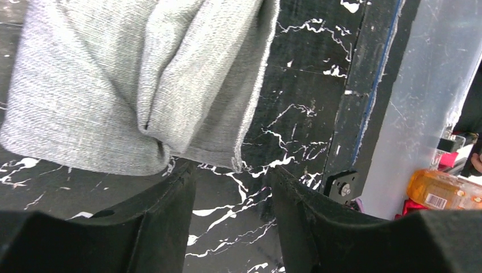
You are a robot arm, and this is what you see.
The lateral shift required before the jaws line up with the cloth at (x=129, y=114) is 6 cm to the left.
